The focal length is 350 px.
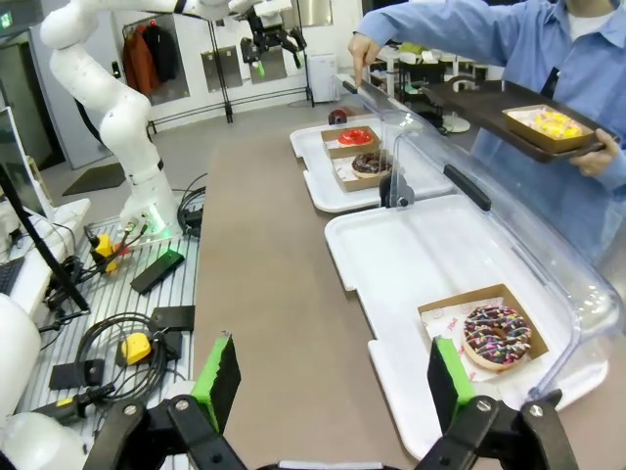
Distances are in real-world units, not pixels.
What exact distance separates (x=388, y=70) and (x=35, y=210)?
10.632 feet

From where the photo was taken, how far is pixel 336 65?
4.130 meters

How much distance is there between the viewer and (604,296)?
26.0 cm

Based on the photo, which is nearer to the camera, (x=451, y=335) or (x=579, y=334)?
(x=579, y=334)

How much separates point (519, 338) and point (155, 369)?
2.042ft

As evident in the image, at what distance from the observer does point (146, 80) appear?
3581 millimetres

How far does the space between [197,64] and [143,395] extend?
427.4 centimetres

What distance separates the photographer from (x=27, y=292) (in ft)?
2.414

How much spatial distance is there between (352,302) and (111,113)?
741mm

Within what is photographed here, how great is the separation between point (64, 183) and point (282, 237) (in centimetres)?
413.5

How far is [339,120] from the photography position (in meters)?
1.023

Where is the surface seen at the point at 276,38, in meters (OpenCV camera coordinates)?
(-0.083, -0.456, 0.697)

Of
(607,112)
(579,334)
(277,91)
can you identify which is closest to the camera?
(579,334)

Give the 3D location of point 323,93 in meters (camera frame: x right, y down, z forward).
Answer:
(0.126, -1.948, 4.333)

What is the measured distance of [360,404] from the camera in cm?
39.3

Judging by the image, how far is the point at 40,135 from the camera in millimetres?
3659

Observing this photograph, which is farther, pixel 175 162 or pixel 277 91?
pixel 277 91

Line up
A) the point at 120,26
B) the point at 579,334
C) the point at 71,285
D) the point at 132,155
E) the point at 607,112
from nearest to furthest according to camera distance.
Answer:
the point at 579,334
the point at 607,112
the point at 71,285
the point at 132,155
the point at 120,26

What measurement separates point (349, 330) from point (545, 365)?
10.69 inches

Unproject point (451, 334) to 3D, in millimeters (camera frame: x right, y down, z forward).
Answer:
(186, 122, 443)

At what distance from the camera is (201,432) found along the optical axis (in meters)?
0.082

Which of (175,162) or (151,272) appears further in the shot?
(175,162)

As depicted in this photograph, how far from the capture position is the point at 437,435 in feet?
1.116
